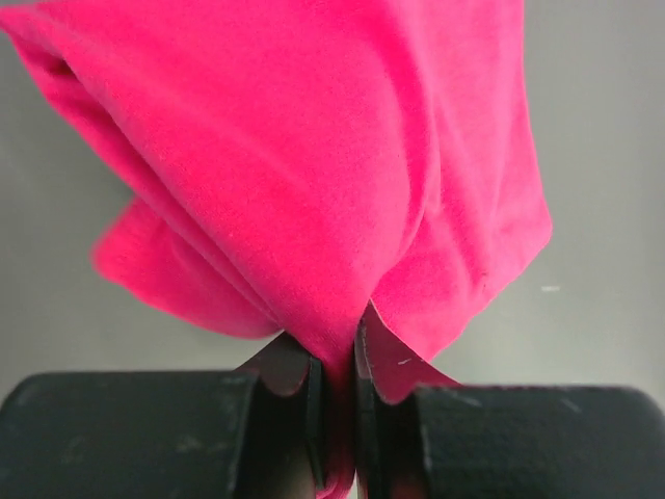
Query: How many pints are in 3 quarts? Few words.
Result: 6 pints
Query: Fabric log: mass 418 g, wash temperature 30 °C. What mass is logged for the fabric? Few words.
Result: 418 g
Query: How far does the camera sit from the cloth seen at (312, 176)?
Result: Approximately 11.1 centimetres.
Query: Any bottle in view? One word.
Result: No
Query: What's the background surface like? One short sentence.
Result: It's a plain, blurry grey surface.
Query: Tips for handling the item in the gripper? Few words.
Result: Grip firmly, avoid snagging the fabric
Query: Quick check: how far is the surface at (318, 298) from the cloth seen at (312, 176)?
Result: roughly 3.3 centimetres
